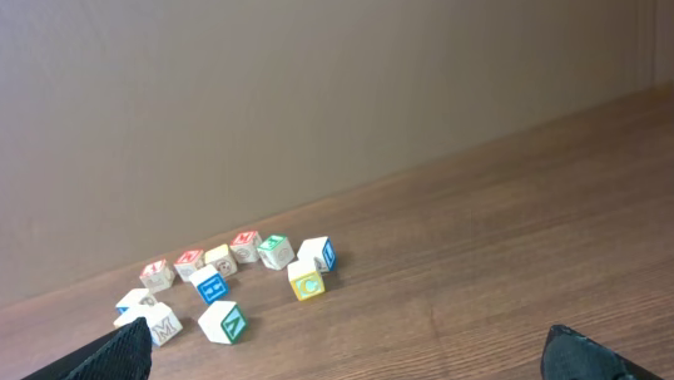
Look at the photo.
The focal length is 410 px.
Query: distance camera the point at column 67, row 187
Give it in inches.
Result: 24.1 in
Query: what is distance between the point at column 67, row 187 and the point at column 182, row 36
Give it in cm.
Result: 29.0 cm
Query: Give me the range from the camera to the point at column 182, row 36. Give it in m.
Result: 0.539 m
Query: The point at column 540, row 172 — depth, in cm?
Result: 49.6 cm
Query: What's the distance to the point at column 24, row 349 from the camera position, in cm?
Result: 53.6 cm
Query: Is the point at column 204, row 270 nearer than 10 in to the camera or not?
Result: no
